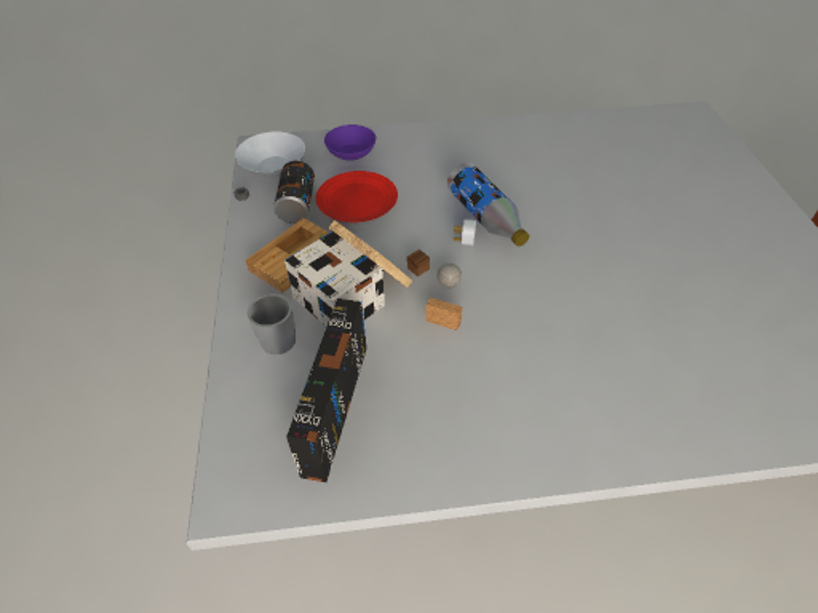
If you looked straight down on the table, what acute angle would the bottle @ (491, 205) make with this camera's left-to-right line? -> 62 degrees
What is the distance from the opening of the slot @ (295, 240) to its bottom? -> 1.0 inches
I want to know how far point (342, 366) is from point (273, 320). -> 8.5 inches
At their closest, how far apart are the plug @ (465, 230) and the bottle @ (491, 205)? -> 0.4 inches
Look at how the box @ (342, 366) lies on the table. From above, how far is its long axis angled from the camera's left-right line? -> 79 degrees
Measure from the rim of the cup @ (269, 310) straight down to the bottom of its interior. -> 2.7 inches
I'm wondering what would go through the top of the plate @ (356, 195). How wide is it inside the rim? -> 6.4 inches
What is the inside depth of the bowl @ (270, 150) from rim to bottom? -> 1.4 inches
